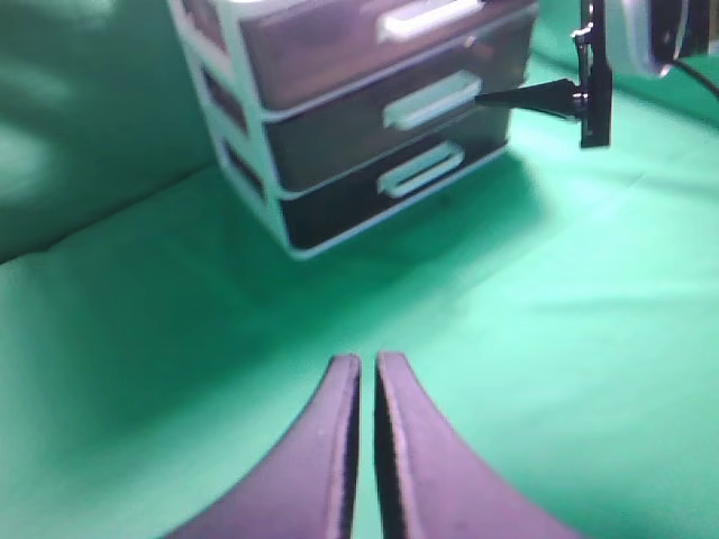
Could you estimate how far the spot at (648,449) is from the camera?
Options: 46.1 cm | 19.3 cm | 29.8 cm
46.1 cm
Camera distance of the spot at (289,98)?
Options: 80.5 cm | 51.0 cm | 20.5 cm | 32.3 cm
51.0 cm
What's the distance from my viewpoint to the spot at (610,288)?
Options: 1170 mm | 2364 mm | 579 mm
579 mm
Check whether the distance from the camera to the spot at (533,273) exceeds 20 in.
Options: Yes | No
Yes
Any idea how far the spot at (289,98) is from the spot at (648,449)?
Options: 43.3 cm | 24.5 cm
43.3 cm
